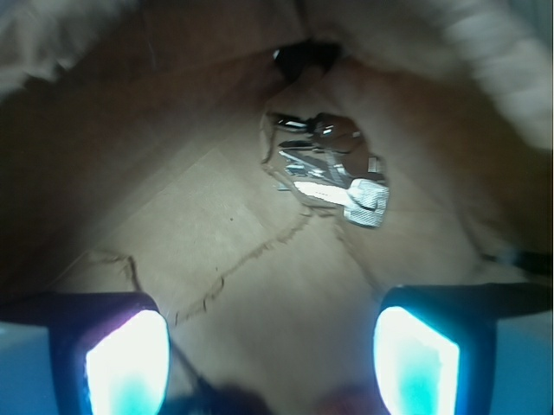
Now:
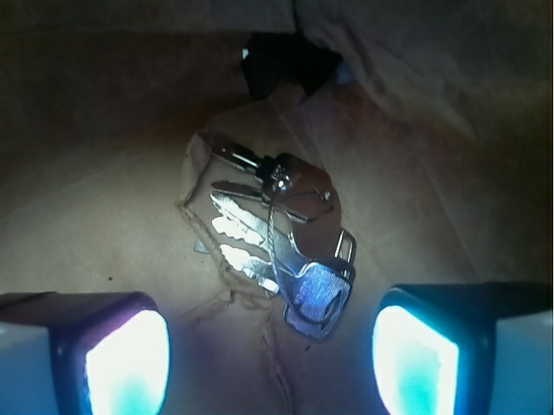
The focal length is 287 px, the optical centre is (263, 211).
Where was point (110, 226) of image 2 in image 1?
[221, 188]
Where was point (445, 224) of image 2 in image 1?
[439, 130]
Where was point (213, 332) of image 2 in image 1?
[304, 236]
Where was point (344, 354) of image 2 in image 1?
[393, 233]
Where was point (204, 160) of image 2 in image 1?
[271, 130]
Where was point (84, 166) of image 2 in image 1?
[193, 155]
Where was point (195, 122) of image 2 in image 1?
[255, 108]
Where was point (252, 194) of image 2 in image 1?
[306, 145]
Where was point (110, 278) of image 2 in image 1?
[231, 219]
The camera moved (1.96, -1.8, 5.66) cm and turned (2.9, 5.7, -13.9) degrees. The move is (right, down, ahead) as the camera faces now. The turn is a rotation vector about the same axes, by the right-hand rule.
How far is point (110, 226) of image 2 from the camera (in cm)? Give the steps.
Same point in image 1: (221, 188)
Lens distortion: small
Without the rotation = (221, 188) rotated by (-2.9, -5.7, 13.9) degrees = (197, 189)
Parallax in x = 197 − 110 = 87 px
Pixels from centre = 197 − 263 = -66 px
Depth = (focal length × move right − pixels from centre × move ahead) ÷ parallax = (287 × 1.96 − (-66) × 5.66) ÷ 87 = (562.52 − (-373.56)) ÷ 87 = 936.08 ÷ 87 = 10.8 cm
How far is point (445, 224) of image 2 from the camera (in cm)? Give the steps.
Same point in image 1: (439, 130)
Lens distortion: too large to triangulate
Estimated depth ≈ 9.7 cm
